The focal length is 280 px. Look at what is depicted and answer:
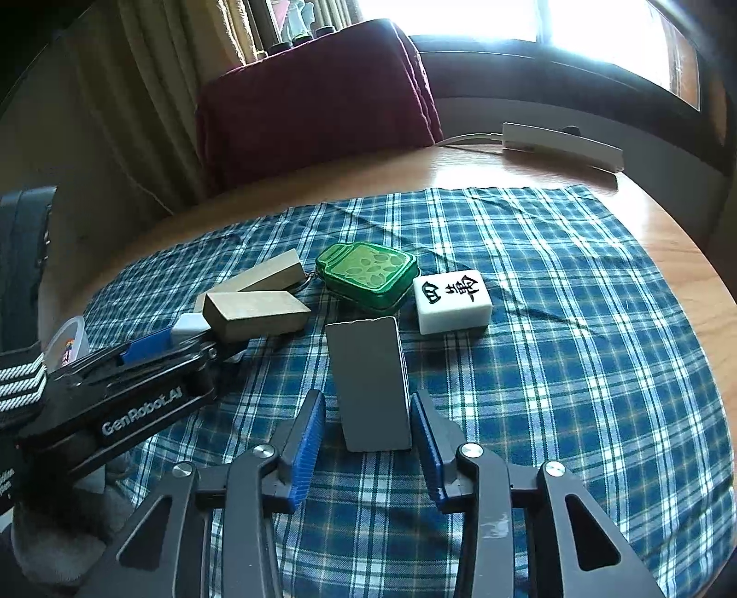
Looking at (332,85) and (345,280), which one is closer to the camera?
(345,280)

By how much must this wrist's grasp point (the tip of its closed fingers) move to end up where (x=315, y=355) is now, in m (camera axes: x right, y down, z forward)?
(-0.032, -0.018, 0.029)

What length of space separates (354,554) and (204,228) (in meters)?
0.40

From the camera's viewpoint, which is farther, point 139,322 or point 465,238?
point 139,322

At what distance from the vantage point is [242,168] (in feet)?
1.52

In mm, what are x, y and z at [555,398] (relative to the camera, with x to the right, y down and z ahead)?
(90, 37, 113)

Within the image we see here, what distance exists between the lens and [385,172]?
1.036 feet

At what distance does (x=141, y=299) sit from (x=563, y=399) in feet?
1.32

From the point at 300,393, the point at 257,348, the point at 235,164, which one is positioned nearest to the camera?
the point at 300,393

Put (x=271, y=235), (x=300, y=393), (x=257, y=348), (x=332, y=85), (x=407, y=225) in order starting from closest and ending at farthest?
(x=300, y=393) < (x=257, y=348) < (x=407, y=225) < (x=271, y=235) < (x=332, y=85)

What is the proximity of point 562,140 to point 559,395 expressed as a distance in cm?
36.2

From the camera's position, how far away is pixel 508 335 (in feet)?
0.46

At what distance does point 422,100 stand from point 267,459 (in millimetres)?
477

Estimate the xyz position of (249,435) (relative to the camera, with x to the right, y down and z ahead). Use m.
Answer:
(-0.064, 0.061, 0.133)

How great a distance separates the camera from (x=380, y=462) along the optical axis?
114mm

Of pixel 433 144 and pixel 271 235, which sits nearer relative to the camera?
pixel 271 235

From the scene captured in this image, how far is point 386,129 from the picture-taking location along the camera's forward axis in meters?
0.36

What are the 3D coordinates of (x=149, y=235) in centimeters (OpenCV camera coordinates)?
(-43.9, -17.4, 41.6)

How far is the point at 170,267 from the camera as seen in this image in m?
0.28

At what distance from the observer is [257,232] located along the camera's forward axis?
0.27 metres

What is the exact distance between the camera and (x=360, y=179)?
0.32 metres

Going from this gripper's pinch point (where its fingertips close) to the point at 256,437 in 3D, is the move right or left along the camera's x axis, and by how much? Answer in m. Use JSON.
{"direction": "left", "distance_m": 0.061}

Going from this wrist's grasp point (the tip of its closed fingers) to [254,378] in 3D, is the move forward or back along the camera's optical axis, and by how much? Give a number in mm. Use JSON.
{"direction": "forward", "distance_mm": 27}

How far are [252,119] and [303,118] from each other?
10.9cm

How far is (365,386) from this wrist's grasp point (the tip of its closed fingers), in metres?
0.02

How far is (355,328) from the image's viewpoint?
0.11 metres

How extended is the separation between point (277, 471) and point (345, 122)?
46.8cm
